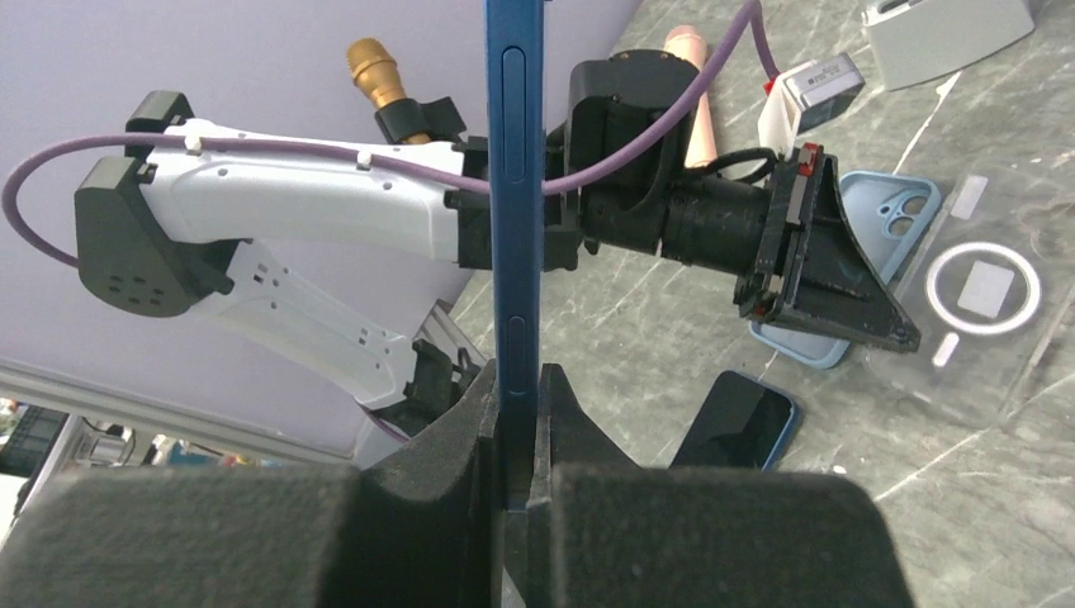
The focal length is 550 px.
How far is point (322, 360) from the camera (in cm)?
46.7
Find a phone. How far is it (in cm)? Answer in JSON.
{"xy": [748, 417], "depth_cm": 40.1}
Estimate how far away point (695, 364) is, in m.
0.47
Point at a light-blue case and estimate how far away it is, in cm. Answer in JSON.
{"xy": [890, 202], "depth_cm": 40.0}
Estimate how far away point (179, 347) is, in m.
0.72
